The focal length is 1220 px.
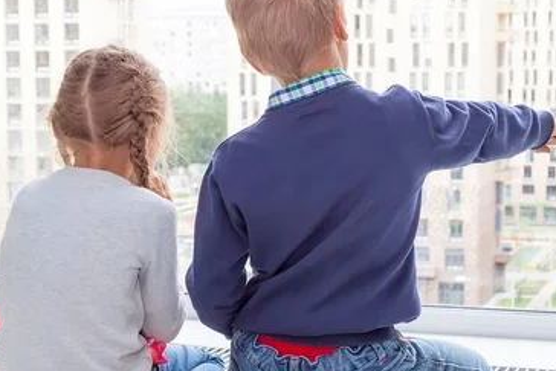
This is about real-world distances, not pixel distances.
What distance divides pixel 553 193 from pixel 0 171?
1.45 m

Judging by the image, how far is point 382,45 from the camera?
2862 mm

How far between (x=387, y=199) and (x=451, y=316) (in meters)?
0.95

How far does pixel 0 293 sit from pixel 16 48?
1319 millimetres

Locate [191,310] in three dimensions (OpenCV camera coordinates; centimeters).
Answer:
(-21, 31, 300)

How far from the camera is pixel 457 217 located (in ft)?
9.35

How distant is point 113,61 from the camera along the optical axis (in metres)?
2.05

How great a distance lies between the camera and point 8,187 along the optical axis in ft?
10.6

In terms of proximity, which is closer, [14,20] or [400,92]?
[400,92]

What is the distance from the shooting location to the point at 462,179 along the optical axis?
2840 mm

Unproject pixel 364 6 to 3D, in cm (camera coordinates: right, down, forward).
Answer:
(20, -42, 287)

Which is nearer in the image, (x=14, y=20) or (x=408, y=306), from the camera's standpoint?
(x=408, y=306)

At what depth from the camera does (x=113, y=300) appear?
196cm

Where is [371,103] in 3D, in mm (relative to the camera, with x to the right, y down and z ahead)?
(151, -132, 1957)

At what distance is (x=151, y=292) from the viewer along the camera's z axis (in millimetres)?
2009

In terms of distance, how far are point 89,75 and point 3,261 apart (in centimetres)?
34

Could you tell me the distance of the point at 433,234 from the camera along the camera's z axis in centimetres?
287

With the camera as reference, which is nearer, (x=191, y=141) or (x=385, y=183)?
(x=385, y=183)

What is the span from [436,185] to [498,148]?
2.59ft

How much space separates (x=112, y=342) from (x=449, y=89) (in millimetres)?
1178

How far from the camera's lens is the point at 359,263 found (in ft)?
6.41
